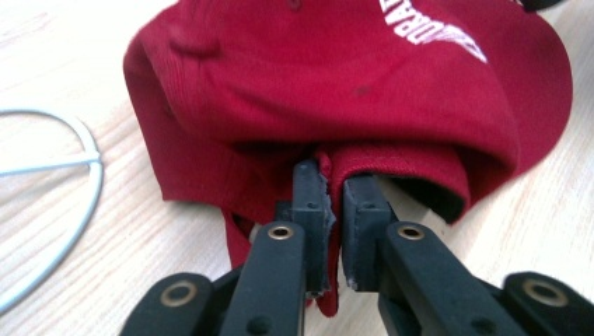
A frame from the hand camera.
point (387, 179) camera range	16.2 cm.
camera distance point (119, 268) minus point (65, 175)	-2.6 cm.
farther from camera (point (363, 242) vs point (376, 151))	Point (376, 151).
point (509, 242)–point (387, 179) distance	6.4 cm.
